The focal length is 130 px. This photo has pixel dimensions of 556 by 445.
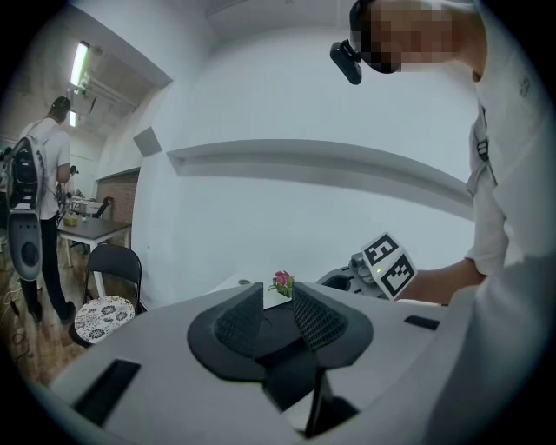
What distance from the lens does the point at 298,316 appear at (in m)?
0.093

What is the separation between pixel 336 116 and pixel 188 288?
4.856ft

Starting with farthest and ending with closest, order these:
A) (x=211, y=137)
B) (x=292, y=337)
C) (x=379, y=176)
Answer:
1. (x=211, y=137)
2. (x=379, y=176)
3. (x=292, y=337)

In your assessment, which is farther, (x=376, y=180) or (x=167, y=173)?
(x=167, y=173)

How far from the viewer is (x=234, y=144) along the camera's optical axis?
0.638 m

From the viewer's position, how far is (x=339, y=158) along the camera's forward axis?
0.617 meters

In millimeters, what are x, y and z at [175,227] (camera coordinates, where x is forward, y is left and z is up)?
(893, 821, -50)

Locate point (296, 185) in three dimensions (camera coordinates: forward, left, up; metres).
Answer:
(0.678, -0.100, 0.189)

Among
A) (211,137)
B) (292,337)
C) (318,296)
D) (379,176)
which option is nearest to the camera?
(318,296)

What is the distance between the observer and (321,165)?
25.45 inches

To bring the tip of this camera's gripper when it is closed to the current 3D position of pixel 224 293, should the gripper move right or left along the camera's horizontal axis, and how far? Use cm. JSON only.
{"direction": "left", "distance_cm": 4.8}

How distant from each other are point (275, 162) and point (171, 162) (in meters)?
0.828

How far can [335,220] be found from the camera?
24.85 inches

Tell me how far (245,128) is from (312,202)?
518mm

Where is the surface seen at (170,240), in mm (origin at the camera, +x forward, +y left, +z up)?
(902, 883, -159)

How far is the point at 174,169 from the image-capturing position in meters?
0.840

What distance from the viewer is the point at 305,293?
8.8cm

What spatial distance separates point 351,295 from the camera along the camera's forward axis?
69mm

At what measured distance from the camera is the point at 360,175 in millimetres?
599

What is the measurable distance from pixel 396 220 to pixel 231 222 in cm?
93.0

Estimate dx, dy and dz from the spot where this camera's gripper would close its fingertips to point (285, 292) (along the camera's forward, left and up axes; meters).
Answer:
(0.369, -0.022, -0.228)

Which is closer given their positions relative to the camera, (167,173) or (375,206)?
(375,206)

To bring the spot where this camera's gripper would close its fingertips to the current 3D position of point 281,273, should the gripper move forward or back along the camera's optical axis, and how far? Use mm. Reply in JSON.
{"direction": "forward", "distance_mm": 410}

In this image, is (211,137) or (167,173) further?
(167,173)

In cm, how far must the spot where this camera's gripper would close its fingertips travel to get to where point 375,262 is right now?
15.4

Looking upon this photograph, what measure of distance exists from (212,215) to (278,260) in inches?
19.86

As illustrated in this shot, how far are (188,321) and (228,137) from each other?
770 millimetres
